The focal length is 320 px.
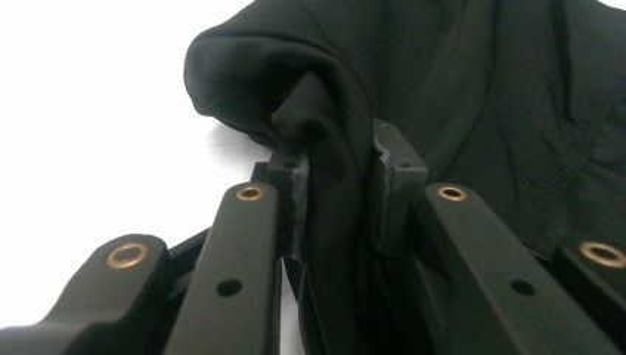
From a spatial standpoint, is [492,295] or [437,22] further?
[437,22]

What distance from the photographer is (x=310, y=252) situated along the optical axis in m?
0.090

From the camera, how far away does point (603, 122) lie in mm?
182

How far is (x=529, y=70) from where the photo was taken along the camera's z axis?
18.1 centimetres

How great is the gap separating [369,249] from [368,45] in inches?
3.84

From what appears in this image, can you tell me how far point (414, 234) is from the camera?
0.272 ft

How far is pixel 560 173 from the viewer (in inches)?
6.86

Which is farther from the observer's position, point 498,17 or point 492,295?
point 498,17

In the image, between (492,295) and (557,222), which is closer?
(492,295)

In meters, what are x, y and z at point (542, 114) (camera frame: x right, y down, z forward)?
(0.130, -0.036, 0.180)

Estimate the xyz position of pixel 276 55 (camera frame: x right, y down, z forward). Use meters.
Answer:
(-0.011, -0.036, 0.095)

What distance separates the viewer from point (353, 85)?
9.4cm

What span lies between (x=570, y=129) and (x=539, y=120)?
0.065ft

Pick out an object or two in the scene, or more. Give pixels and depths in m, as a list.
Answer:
- black cloth [335, 156]: 0.090 m

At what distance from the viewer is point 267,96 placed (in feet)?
0.351

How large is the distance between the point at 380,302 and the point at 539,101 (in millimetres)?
162

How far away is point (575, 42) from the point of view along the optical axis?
185 mm
